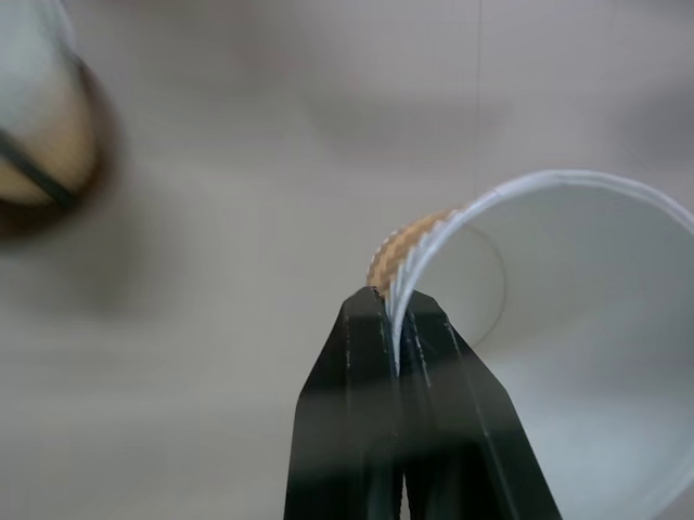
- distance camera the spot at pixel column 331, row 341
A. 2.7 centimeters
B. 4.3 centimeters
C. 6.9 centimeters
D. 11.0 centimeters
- C
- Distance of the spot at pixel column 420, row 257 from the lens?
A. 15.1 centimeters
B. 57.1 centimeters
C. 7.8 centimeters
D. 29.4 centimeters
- C
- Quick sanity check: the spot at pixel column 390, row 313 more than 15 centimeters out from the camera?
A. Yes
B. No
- B
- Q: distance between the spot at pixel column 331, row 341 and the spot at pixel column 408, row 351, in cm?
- 1.2 centimeters
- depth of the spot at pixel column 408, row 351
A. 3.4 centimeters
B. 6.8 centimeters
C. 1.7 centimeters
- B
